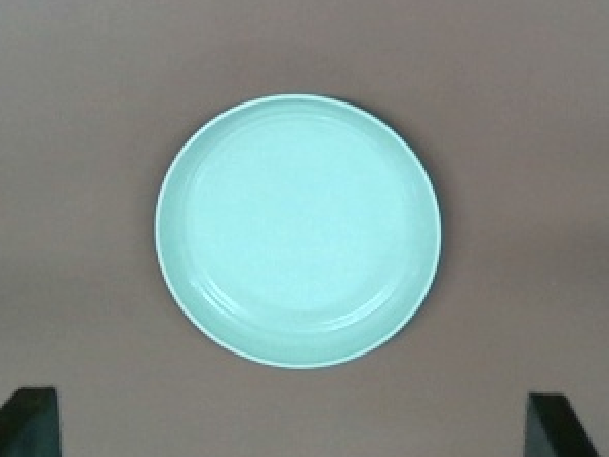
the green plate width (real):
199 millimeters
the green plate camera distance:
568 millimeters
